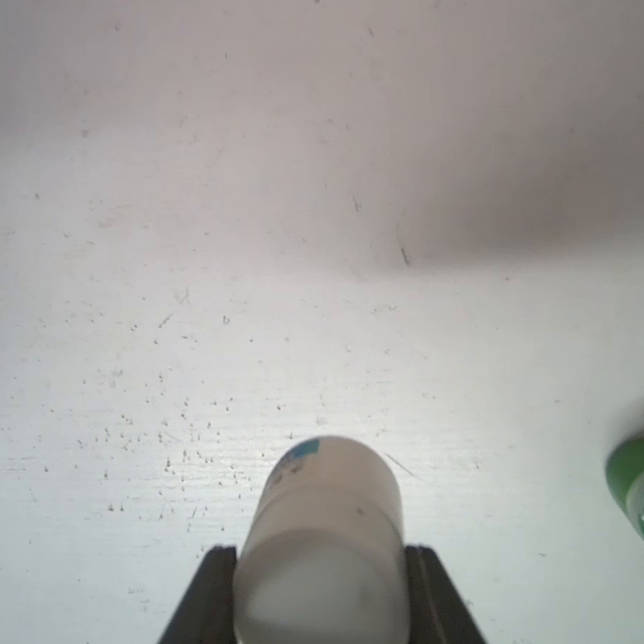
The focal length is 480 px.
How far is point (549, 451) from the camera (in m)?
0.21
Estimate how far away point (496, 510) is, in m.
0.22
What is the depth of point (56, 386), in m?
0.26
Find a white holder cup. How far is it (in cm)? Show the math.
Pixel: (323, 620)
Endpoints: (236, 568), (404, 562)
Span in pixels = sqrt((404 - 236)^2 + (568 - 562)^2) = 168 px
Real span ≈ 2.8 cm
Depth = focal length * real span / span in pixels = 480 * 2.8 / 168 = 8.0 cm
